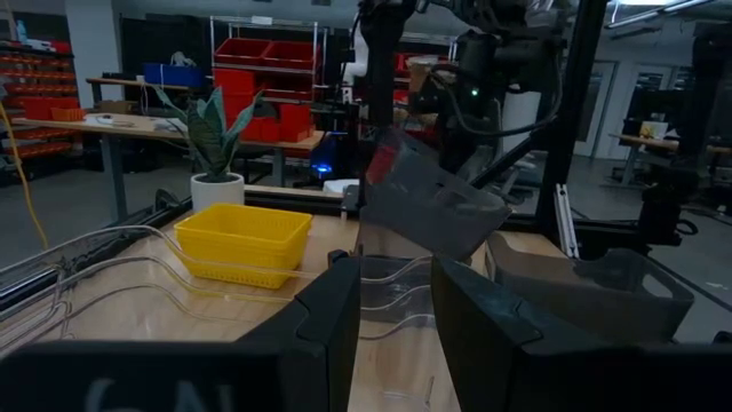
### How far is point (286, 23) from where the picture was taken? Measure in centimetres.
408.5 centimetres

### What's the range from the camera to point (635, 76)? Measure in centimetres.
447.6 centimetres

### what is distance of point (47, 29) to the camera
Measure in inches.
158.5 inches

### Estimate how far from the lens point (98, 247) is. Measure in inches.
20.7 inches

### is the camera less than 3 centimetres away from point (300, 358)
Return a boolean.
false

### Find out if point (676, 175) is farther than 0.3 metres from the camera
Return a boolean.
true

